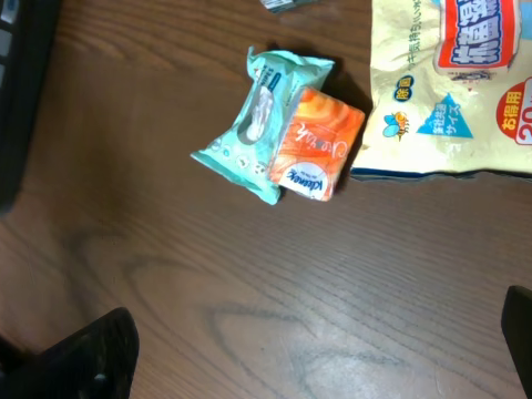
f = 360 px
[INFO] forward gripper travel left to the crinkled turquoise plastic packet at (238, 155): 0.204 meters
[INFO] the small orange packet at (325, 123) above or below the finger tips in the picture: Above
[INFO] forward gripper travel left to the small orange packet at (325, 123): 0.184 meters
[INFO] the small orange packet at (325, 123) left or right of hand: Right
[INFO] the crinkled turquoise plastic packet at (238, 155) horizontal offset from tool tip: Left by 0.057 meters
